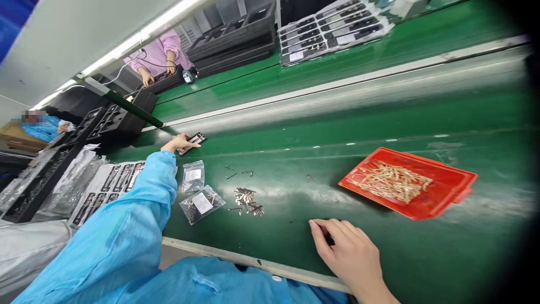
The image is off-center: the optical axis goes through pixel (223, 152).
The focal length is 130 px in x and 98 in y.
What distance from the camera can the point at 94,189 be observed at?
663 mm

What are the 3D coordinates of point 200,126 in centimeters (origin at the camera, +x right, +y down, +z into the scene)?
(-11.7, -17.2, 66.7)

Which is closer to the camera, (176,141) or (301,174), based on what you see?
(301,174)

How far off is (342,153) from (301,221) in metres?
0.262

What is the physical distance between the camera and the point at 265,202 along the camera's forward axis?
1.219ft

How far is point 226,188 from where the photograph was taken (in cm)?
43.6

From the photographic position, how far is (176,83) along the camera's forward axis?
0.988 meters

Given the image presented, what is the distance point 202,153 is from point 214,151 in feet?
0.203

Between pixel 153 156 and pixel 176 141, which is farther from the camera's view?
pixel 176 141

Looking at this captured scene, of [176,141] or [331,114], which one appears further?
[176,141]

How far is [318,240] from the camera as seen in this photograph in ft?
0.880

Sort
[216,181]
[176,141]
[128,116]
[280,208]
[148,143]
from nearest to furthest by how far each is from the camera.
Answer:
1. [280,208]
2. [216,181]
3. [176,141]
4. [128,116]
5. [148,143]

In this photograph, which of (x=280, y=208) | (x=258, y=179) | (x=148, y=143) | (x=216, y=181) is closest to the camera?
(x=280, y=208)

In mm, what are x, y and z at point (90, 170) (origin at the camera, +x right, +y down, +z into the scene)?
(-789, 148, 775)

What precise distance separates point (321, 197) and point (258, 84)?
68.4 centimetres

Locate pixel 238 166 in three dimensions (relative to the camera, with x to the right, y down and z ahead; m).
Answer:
(0.051, 0.066, 0.455)

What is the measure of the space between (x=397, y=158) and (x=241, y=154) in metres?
0.376

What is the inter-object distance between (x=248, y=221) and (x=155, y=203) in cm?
25.2

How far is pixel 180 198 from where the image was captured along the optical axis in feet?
1.634

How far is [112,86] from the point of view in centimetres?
257.3

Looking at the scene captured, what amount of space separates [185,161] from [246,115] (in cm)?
37.3

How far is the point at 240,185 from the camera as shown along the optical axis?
42.3cm

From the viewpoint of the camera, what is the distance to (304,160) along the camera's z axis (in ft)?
1.261
